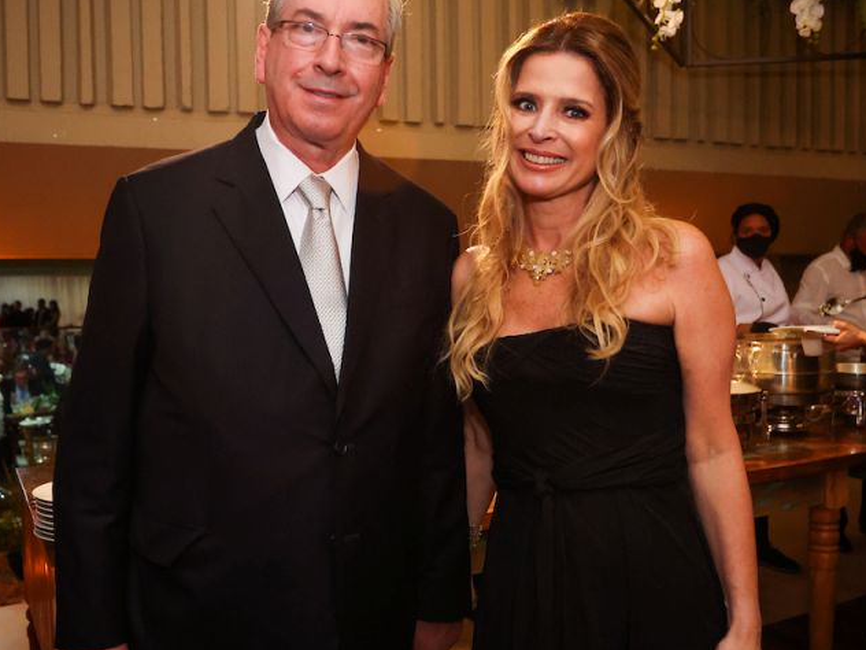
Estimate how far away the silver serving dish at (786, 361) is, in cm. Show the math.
Edges: (738, 362), (835, 362)
Real span: about 32.6 cm
Span in pixels = 835 - 738 = 97 px
Focal length: about 950 px
Depth = focal length * real span / span in pixels = 950 * 32.6 / 97 = 319.3 cm
